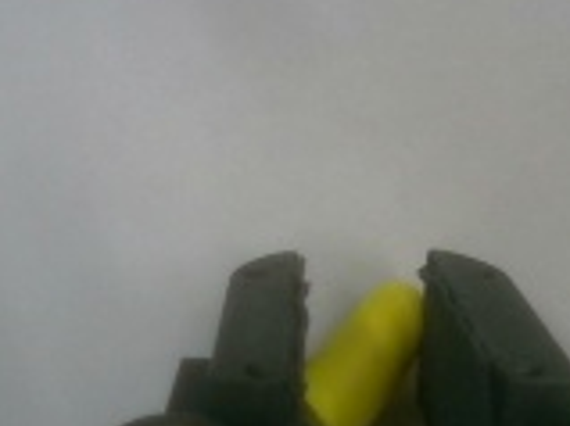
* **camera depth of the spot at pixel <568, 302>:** 11.4 cm
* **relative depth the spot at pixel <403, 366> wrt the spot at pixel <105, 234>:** -2.7 cm
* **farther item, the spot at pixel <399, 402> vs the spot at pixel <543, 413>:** The spot at pixel <399, 402>
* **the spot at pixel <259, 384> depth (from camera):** 6.9 cm
